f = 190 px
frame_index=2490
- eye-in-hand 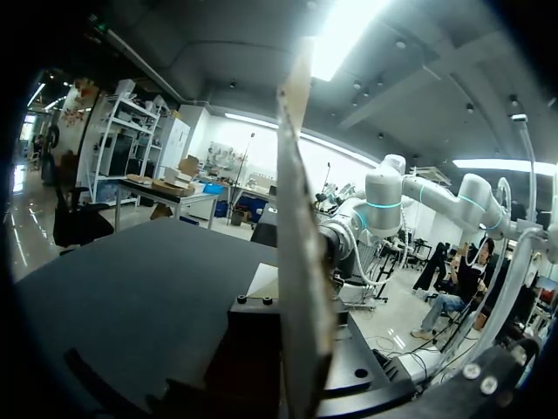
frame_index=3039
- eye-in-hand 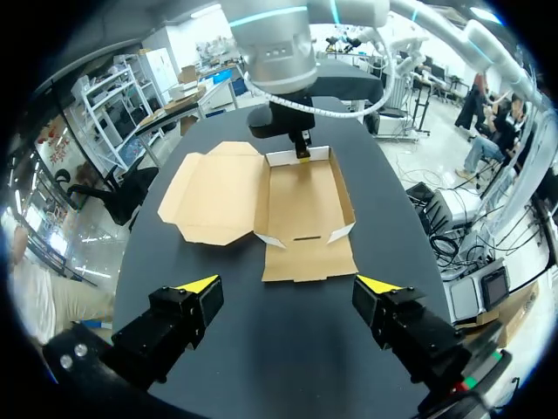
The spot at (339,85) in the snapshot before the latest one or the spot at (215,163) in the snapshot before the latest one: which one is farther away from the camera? I think the spot at (215,163) in the snapshot before the latest one.
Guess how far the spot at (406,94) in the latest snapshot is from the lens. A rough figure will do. 132cm from the camera.
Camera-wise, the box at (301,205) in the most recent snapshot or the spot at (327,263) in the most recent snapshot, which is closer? The spot at (327,263) in the most recent snapshot, by the look of it.
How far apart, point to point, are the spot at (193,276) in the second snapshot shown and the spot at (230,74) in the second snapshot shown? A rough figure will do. approx 212cm
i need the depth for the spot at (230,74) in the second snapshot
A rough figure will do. 151cm from the camera.
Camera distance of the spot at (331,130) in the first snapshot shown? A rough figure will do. The camera is 428cm from the spot at (331,130) in the first snapshot shown.
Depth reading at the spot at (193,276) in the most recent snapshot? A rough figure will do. Close to 29cm.
